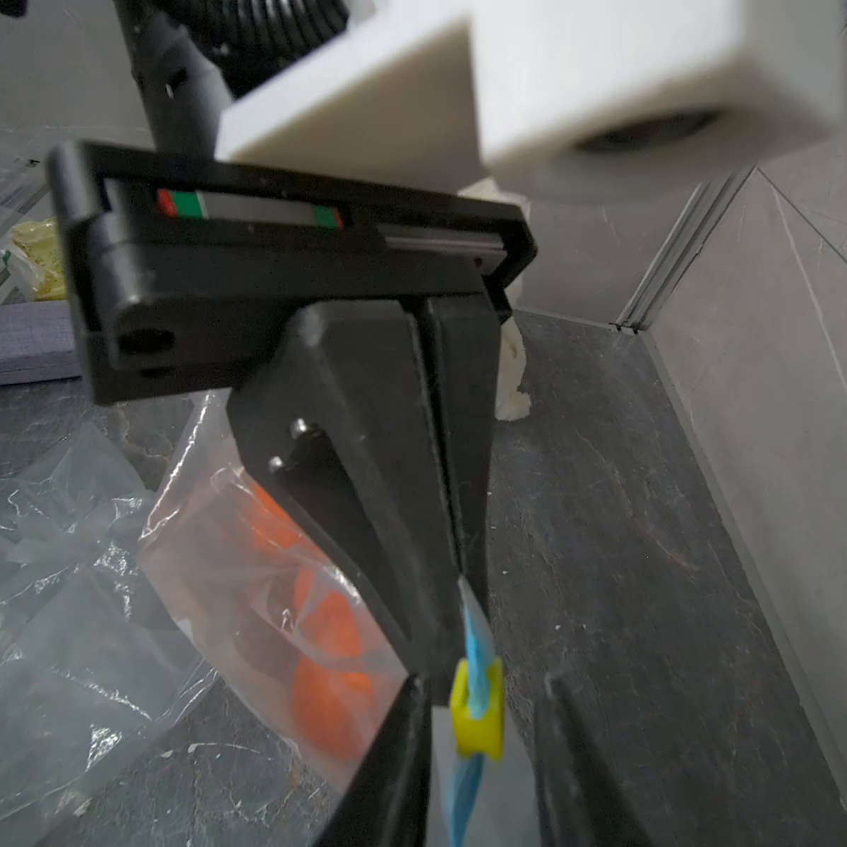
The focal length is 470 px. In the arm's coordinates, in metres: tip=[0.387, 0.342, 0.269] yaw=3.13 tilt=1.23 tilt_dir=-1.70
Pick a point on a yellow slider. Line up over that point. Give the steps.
Yellow slider: pixel (478, 707)
Going straight down, the gripper lands at: (494, 694)
Gap right in the picture ≈ -0.006 m
Gap up in the picture ≈ -0.005 m
Picture right, in the arm's axes = (cos(yaw), sin(yaw)) = (cos(3.13), sin(3.13)) = (-1.000, 0.012)
Picture up, in the arm's axes = (-sin(yaw), cos(yaw)) = (-0.012, -1.000)
Move = gap right × picture right + gap up × picture up = -0.006 × (-1.000, 0.012) + (-0.005) × (-0.012, -1.000) = (0.006, 0.005) m
New position = tip + move = (0.387, 0.342) + (0.006, 0.005) = (0.393, 0.347) m
Distance to move = √(0.006² + 0.005²) = 0.008 m
Lined up before the move (within 0.02 m)? 0.008 < 0.02, so yes
